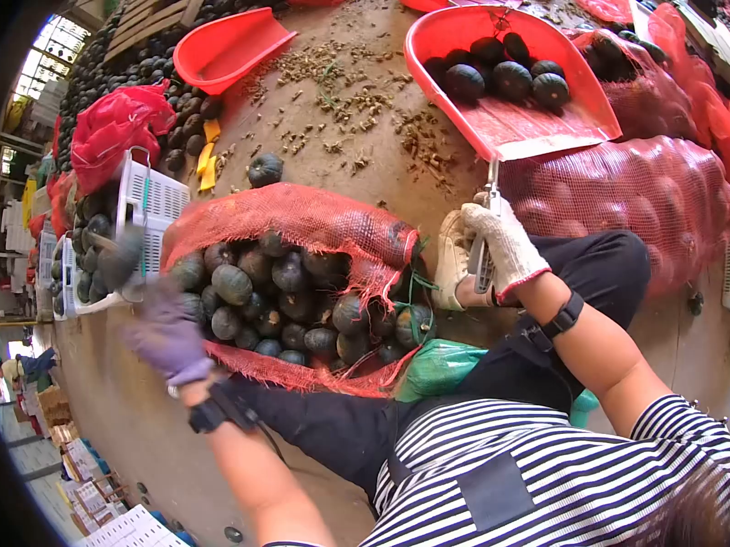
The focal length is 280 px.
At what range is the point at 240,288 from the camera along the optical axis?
0.594m

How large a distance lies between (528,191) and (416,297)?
0.338 m

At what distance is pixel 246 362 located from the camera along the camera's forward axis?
672 mm

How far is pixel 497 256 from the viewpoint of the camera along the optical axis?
12.02 inches

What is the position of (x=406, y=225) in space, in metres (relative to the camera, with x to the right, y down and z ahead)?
(0.083, -0.097, 0.562)

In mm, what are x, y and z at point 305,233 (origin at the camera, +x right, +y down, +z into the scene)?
(-125, -83, 575)

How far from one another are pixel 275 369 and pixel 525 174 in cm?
72.1

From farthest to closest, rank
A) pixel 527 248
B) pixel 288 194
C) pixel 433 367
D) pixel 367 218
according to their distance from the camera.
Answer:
1. pixel 288 194
2. pixel 367 218
3. pixel 433 367
4. pixel 527 248

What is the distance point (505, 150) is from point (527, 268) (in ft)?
0.915

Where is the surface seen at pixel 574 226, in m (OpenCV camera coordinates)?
(0.391, -0.088, 0.414)

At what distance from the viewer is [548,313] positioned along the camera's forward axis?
0.283 meters

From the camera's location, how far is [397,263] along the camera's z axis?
0.553m

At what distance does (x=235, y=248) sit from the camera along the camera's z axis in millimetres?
698

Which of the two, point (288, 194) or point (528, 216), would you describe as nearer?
point (528, 216)

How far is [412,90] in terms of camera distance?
0.683m

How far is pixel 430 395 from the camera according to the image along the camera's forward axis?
436 mm

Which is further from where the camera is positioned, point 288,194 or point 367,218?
point 288,194

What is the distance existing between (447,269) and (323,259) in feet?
0.885

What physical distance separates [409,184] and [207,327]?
64.3 cm

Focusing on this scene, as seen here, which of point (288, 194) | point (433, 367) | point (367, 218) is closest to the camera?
point (433, 367)

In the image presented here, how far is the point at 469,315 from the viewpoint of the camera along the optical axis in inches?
25.36

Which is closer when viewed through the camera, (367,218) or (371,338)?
(367,218)

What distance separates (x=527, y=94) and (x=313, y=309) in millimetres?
779
